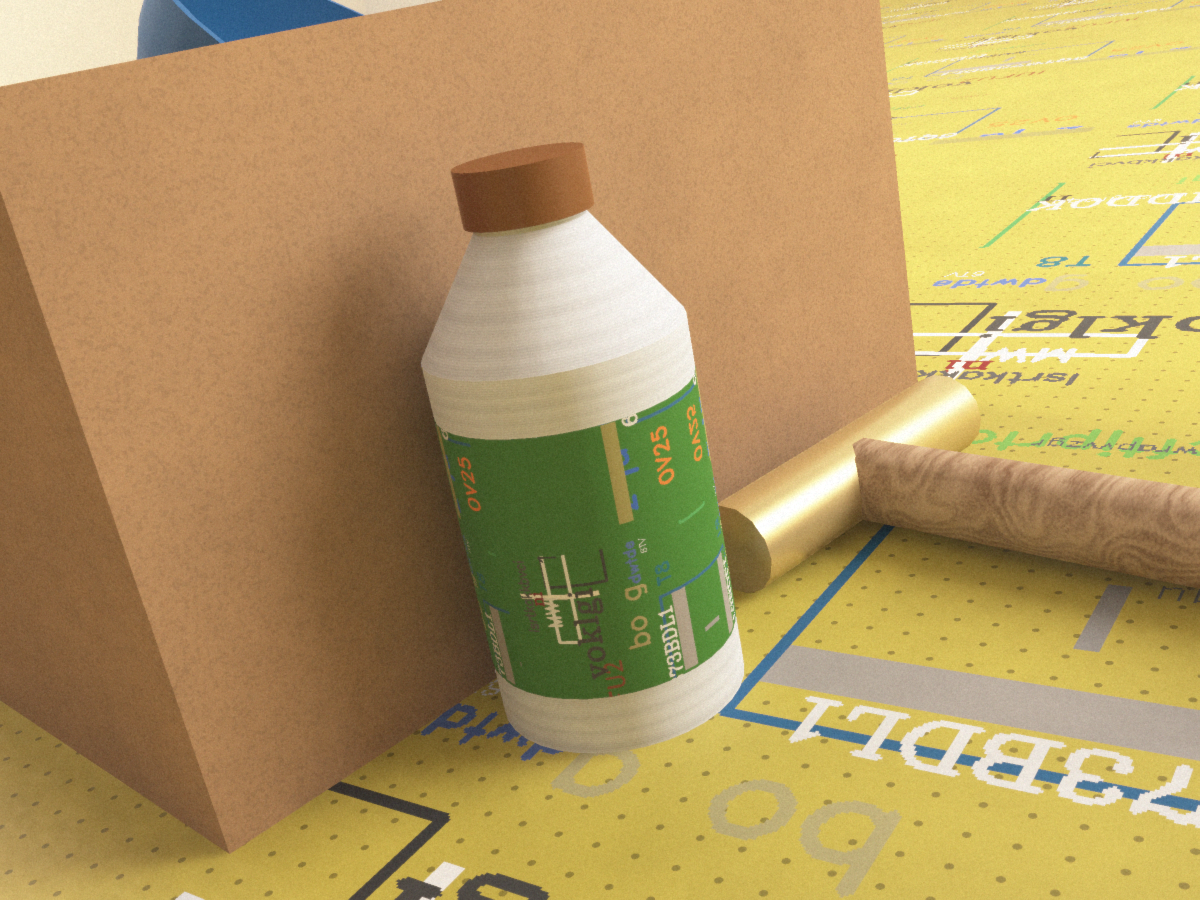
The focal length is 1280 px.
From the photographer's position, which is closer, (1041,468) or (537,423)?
(537,423)

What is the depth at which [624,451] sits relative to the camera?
0.906 ft

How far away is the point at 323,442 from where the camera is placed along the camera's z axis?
0.295 m

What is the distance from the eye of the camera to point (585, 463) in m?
0.274

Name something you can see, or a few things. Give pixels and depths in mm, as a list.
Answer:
- hammer [954, 498]: 352 mm

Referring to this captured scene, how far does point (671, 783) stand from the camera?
11.21 inches

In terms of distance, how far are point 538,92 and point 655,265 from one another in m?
0.064

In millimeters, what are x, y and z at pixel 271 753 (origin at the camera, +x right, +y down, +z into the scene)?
(-76, 70, 295)

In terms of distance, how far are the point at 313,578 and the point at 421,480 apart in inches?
1.46

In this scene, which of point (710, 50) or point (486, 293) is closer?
point (486, 293)

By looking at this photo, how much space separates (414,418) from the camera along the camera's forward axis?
0.313m

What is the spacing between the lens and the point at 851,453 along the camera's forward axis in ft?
1.243

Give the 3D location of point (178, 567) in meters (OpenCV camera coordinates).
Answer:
(-0.090, 0.025, 0.273)

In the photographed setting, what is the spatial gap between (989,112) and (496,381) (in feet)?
3.027

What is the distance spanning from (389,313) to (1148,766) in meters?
0.194

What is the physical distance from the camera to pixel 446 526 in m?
0.324

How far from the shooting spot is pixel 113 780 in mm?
329

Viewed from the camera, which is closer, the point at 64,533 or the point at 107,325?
the point at 107,325
